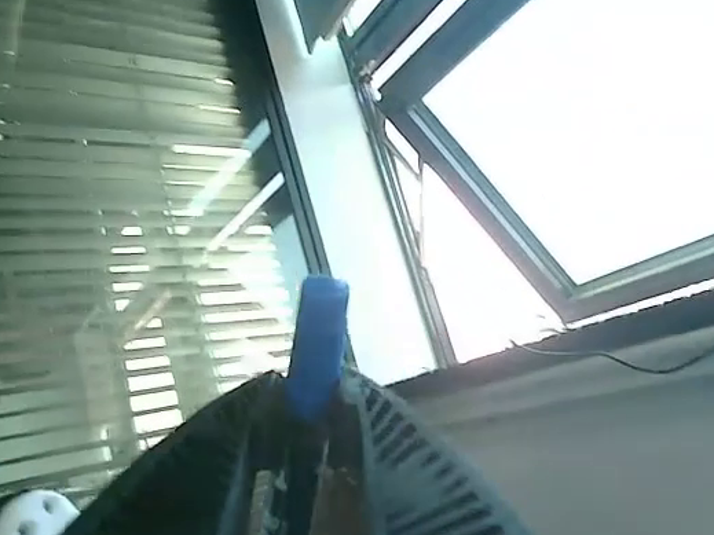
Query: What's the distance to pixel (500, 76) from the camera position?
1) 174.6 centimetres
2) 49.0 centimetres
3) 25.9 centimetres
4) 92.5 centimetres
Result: 4
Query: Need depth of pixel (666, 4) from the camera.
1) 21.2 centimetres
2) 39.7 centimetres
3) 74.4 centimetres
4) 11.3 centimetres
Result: 3
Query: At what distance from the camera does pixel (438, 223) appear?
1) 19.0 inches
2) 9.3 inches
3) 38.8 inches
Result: 3
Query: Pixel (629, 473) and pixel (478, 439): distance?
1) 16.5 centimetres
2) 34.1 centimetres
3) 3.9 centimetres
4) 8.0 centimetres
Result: 1
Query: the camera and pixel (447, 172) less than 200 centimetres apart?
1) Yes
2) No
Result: 1
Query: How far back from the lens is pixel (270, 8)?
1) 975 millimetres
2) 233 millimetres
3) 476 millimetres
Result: 1
